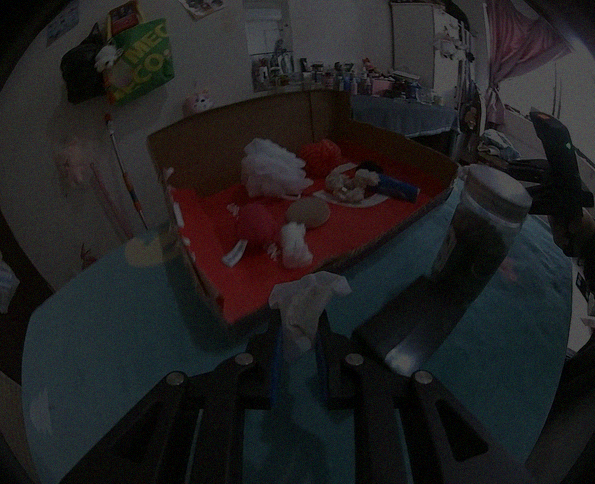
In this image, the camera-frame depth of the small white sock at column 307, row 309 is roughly 11.0 centimeters.
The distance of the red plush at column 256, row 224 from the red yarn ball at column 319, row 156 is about 18.1 centimeters.
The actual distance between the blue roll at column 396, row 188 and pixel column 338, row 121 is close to 21.4 centimeters.
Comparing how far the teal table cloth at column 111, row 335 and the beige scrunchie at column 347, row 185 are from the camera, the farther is the beige scrunchie.
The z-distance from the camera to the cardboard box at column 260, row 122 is 32.2 centimeters.
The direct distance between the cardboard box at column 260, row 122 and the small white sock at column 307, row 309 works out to 33.2 centimeters.
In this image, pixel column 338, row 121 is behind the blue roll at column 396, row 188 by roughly 10.2 centimeters.
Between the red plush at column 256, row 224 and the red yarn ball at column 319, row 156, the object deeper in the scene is the red yarn ball.
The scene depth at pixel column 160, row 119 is 85.5 centimeters.
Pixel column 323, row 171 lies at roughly 35.4 centimeters from the camera.
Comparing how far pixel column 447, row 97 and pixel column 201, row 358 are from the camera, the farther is pixel column 447, row 97.
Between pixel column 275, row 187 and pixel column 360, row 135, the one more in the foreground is pixel column 275, row 187.
